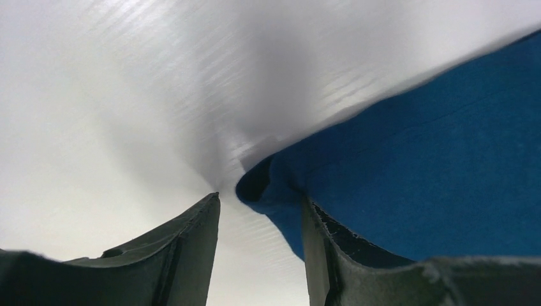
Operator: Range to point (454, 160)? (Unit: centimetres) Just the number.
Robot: 13.8
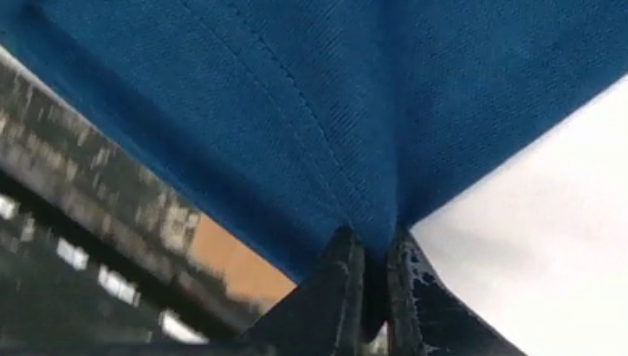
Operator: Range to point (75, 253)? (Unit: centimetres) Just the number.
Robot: 18.4
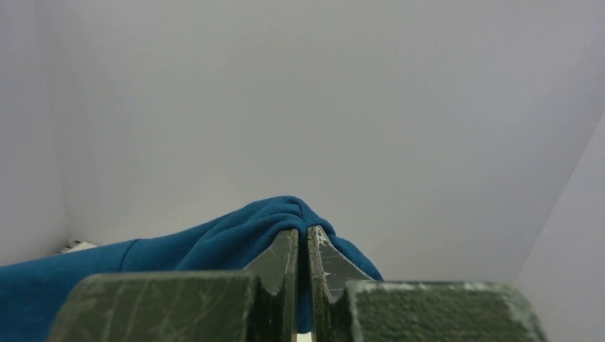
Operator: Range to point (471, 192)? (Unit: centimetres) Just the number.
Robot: 60.4
